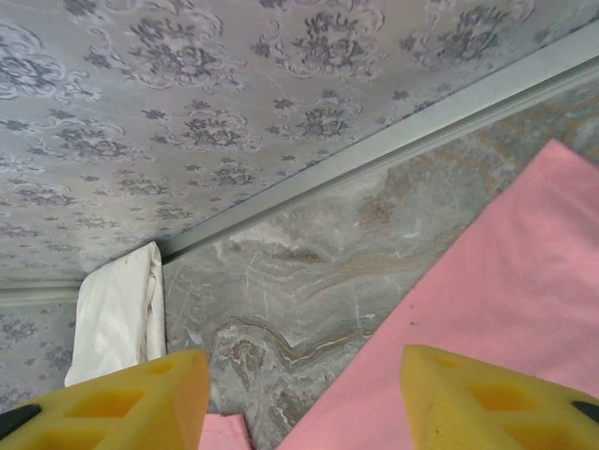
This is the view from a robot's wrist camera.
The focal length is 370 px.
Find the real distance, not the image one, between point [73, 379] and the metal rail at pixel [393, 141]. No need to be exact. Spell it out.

Sixty-seven centimetres

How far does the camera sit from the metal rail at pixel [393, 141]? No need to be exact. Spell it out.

Twenty-nine centimetres

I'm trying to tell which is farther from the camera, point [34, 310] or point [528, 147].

Point [34, 310]

